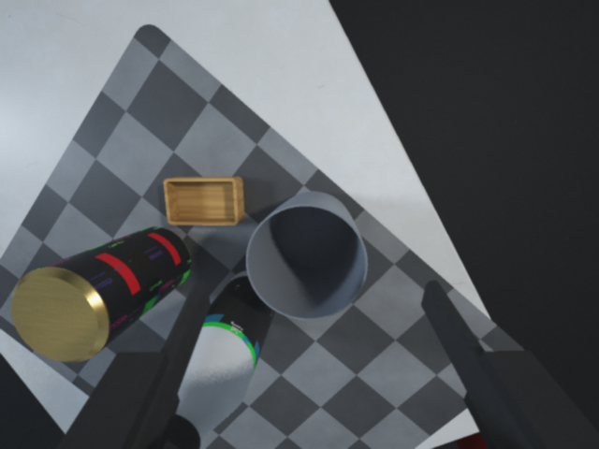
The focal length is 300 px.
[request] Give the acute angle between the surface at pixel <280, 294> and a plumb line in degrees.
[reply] 0
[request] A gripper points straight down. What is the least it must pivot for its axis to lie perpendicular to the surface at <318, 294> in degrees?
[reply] 89
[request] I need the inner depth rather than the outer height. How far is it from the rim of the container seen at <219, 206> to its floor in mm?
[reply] 18
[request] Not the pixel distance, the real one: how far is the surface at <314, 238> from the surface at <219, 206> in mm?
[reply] 95
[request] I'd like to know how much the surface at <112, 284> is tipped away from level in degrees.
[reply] 90
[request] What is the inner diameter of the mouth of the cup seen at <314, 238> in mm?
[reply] 75
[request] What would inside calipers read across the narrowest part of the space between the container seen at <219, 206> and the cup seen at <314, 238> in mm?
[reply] 30
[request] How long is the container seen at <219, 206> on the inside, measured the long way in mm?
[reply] 61
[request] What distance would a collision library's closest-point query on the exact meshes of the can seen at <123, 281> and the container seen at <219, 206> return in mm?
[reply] 13
